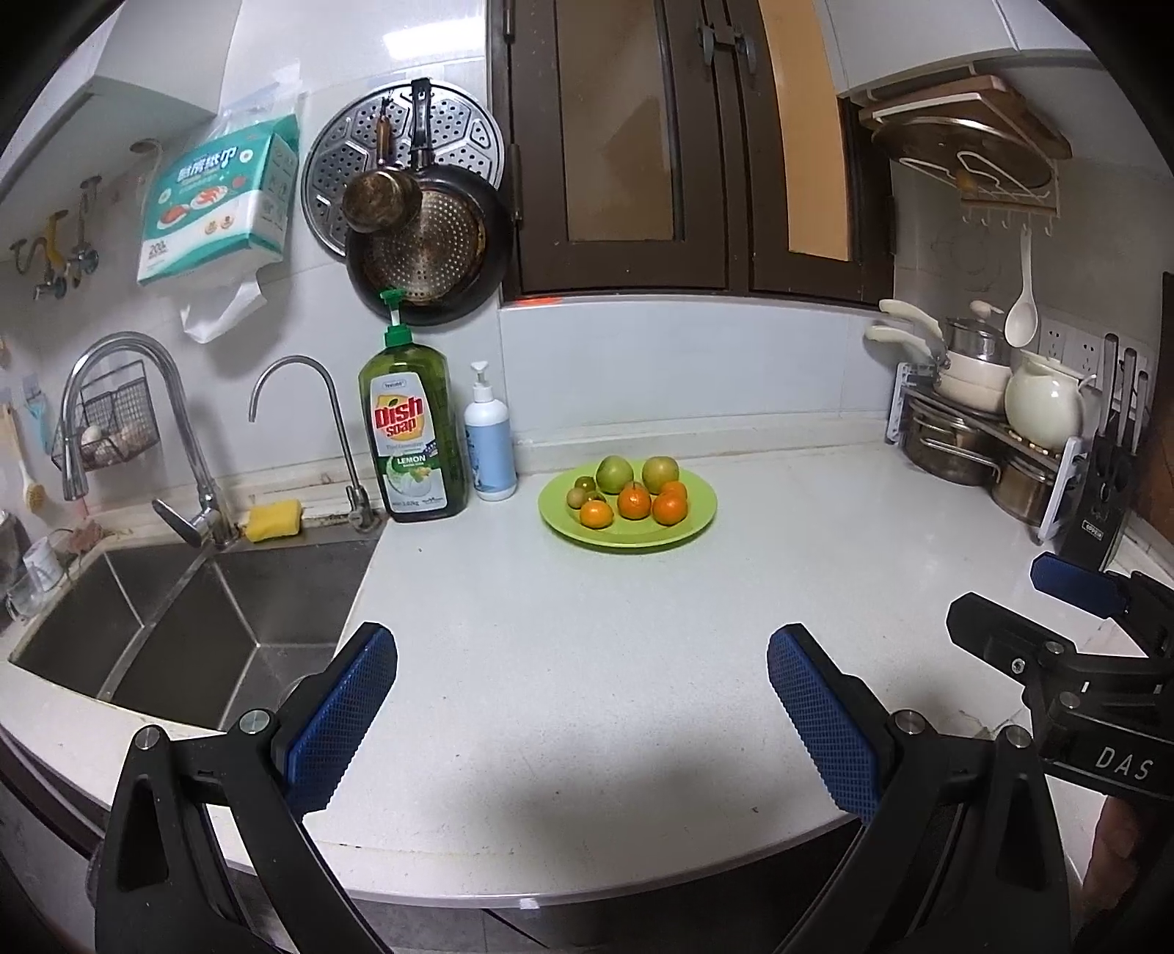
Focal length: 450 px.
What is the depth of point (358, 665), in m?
0.087
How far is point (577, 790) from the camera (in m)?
0.250
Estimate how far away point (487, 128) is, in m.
0.448
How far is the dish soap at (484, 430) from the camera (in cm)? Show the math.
True size ~ 5.7 cm
Endpoints: (466, 433), (509, 428)
Size in the image = sqrt((509 - 466)**2 + (433 - 428)**2) = 43 px
Distance from the camera = focal length * true size / size in the image = 450 * 5.7 / 43 = 59.7 cm
